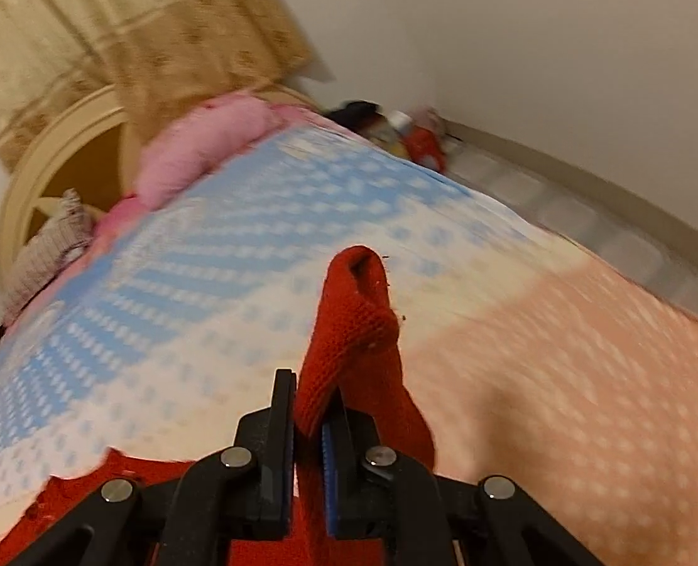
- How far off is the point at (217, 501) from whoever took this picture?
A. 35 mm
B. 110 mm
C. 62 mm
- C.
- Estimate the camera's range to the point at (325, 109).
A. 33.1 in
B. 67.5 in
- B.
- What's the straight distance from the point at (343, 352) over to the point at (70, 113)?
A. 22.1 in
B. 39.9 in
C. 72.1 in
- C.
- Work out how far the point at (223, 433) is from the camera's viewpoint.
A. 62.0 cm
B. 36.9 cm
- B.
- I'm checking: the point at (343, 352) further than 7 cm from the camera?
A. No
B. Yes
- B.
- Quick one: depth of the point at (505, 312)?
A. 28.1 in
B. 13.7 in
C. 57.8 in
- B.
